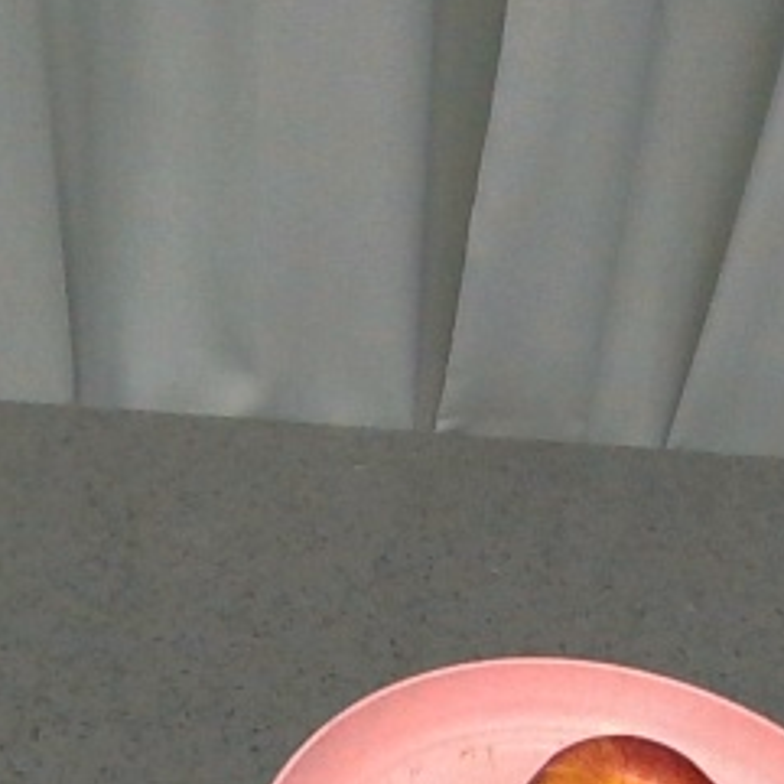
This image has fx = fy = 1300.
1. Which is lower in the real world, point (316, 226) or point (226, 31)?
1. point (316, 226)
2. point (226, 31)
1
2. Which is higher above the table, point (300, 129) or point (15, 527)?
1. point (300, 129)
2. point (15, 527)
1
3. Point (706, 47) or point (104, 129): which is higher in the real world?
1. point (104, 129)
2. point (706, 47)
2
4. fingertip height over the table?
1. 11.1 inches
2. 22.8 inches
1
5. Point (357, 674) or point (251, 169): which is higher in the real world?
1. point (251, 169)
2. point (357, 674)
1
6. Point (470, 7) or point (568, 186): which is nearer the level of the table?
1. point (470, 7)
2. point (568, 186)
2
